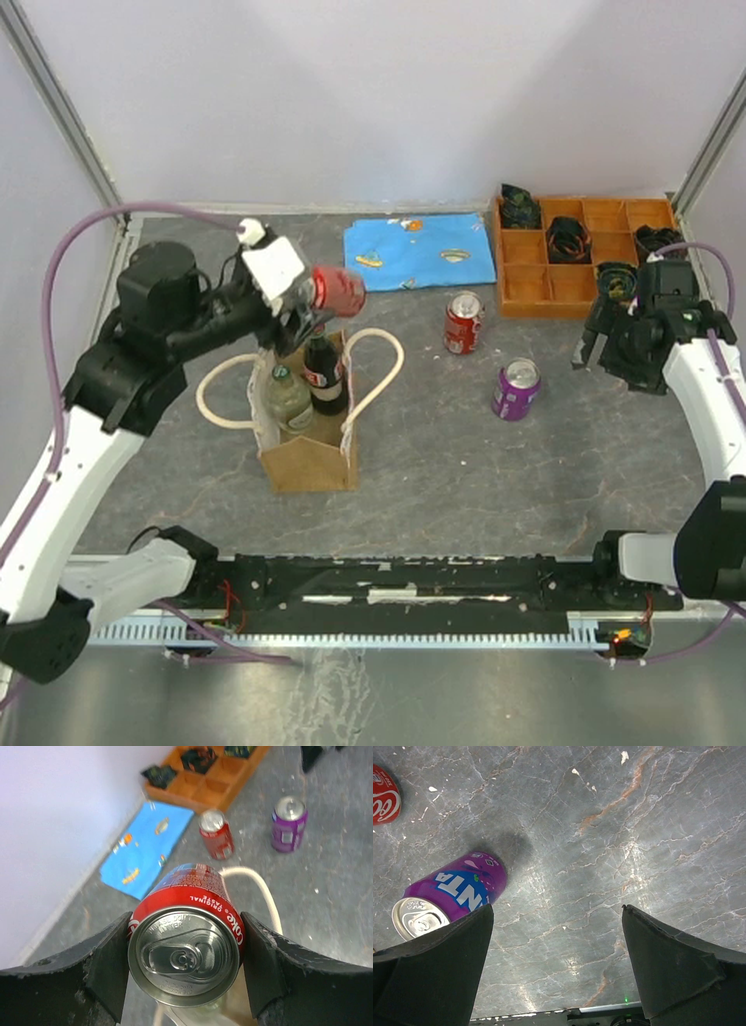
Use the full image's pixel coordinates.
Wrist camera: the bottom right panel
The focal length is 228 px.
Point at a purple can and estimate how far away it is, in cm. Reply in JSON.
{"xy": [445, 902], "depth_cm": 18.1}
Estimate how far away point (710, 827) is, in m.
0.226
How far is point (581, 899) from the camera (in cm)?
28.2
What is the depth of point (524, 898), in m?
0.295
